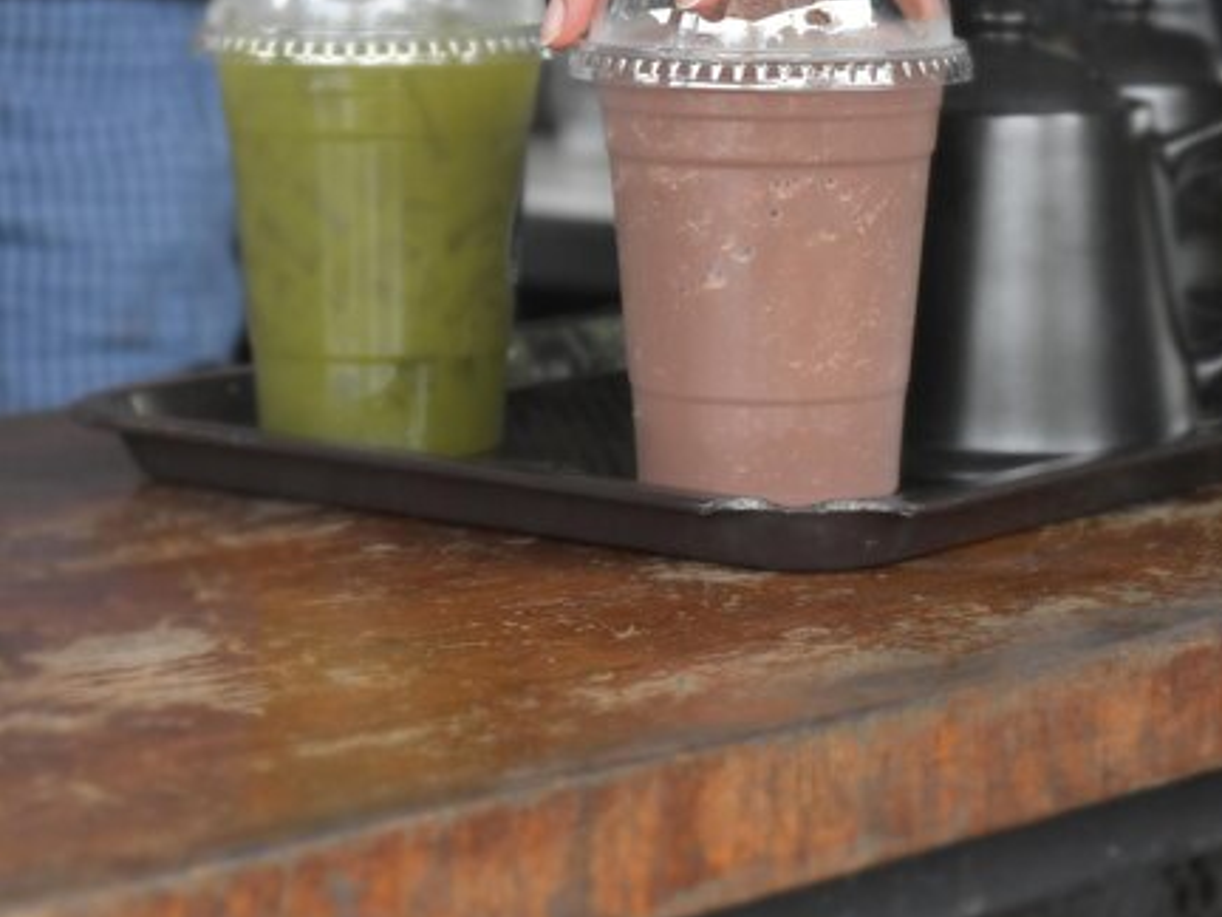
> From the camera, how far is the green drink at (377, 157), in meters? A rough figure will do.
1.23 m from the camera.
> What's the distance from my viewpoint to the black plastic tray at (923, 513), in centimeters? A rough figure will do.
Depth: 113 cm.
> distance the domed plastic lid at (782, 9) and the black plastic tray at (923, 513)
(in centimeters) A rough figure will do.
roughly 13 cm
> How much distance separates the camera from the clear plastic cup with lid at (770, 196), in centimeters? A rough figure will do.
112 cm, roughly.
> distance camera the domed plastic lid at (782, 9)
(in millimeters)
Somewhere near 1118 mm.
